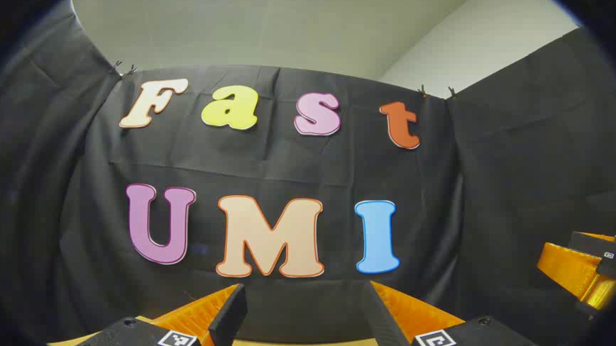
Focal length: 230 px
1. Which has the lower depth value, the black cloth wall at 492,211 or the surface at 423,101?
the black cloth wall at 492,211
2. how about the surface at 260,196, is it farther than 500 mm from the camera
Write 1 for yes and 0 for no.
1
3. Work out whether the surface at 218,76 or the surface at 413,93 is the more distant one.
the surface at 413,93
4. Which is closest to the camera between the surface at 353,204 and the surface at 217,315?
the surface at 217,315
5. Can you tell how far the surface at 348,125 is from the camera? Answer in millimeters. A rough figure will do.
888 mm
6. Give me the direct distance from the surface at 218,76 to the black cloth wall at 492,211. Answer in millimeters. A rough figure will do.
1374 mm
